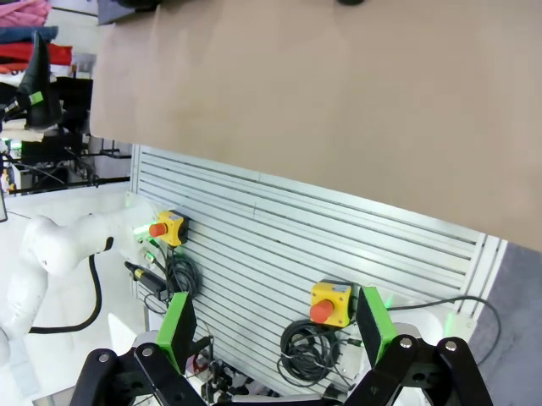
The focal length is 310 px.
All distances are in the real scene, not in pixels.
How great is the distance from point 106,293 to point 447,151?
119.6cm

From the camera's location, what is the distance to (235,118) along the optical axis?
535 mm

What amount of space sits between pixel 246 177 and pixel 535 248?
0.597m

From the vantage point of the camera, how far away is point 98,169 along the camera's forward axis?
264.4 centimetres

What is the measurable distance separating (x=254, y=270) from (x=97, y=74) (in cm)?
76.7

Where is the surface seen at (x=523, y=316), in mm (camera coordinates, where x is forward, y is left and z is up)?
(957, -1110, -475)

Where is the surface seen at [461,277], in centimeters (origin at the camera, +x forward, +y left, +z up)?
(48.0, -34.8, -12.5)

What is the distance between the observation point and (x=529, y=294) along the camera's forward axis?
3.091 ft

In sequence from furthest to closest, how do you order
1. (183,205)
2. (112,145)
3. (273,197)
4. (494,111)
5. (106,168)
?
(106,168) > (112,145) > (183,205) > (273,197) > (494,111)

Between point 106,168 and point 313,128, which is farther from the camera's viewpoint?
point 106,168

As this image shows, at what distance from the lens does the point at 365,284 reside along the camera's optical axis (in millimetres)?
589

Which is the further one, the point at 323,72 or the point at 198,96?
the point at 198,96

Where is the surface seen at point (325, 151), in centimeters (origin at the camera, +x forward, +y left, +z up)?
(45.5, -8.2, 8.6)

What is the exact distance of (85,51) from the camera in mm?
2334

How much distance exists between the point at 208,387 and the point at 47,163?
3082mm

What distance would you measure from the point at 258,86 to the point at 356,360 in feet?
1.936

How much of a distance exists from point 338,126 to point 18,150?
2.962 m

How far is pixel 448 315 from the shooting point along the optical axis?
491 mm

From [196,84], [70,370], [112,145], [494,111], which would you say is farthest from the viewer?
[112,145]

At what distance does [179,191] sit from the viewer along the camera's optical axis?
85.3 centimetres

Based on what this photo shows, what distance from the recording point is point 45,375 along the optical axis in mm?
901

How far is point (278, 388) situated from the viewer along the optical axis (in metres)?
0.757

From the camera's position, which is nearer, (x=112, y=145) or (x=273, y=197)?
(x=273, y=197)
